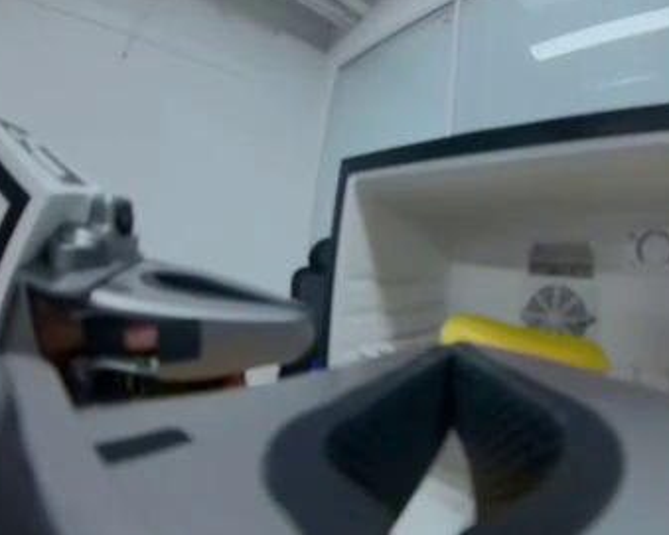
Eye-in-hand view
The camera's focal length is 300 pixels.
Of pixel x=632, y=93 and pixel x=448, y=85, the camera is farther from pixel x=448, y=85.
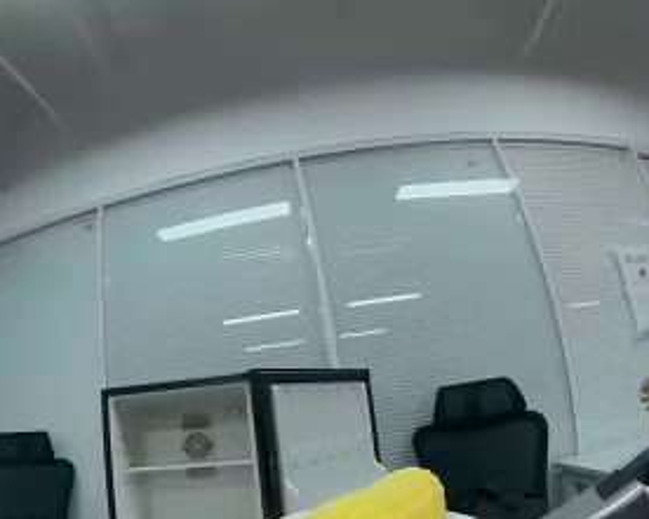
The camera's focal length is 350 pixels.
Of pixel x=111, y=360 and pixel x=372, y=191, the camera is farther from pixel x=372, y=191.
